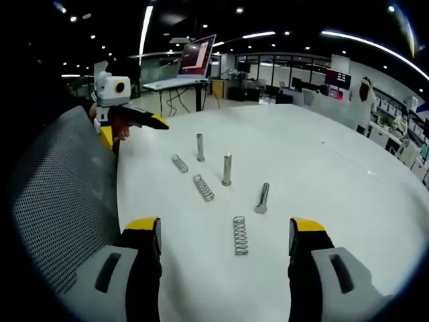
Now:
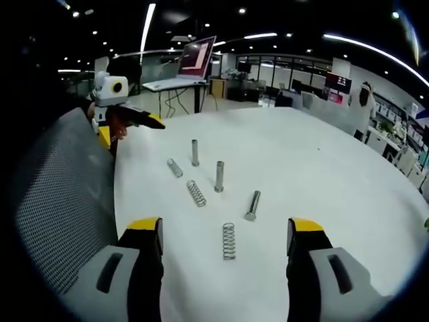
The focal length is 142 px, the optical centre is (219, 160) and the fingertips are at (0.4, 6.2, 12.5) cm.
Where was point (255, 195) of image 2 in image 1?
[265, 187]
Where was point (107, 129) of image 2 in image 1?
[109, 130]
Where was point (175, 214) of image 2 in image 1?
[181, 210]
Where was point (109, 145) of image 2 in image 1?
[111, 146]
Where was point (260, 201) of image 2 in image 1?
[269, 193]
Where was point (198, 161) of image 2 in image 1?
[203, 156]
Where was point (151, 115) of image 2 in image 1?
[154, 116]
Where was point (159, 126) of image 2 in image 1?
[162, 126]
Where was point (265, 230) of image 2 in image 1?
[275, 223]
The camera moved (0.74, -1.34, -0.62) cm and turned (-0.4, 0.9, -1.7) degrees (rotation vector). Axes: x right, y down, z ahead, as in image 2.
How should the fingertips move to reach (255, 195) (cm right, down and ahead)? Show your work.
Same point in image 1: (265, 187)
Lens distortion: small
Corrected for the turn = (265, 187) rotated by (0.4, -0.9, 1.7) degrees = (262, 187)
Disparity in y = 187 − 195 = -8 px, too small to triangulate
Estimated depth ≈ 23.3 cm
Right of the camera ≈ 6.2 cm
Down from the camera ≈ 6.0 cm
From the fingertips = (right, down, depth) − fingertips = (6.2, 6.0, 23.3) − (0.4, 6.2, 12.5) = (5.8, -0.2, 10.8) cm
Between the fingers? no
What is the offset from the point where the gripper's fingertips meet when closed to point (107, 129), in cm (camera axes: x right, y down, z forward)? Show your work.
Same point in image 1: (109, 130)
Lens distortion: too large to triangulate
Estimated depth ≈ 18.8 cm
Right of the camera ≈ -19.6 cm
Down from the camera ≈ -5.3 cm
From the fingertips = (right, down, depth) − fingertips = (-19.6, -5.3, 18.8) − (0.4, 6.2, 12.5) = (-20.0, -11.5, 6.3) cm
Between the fingers? no
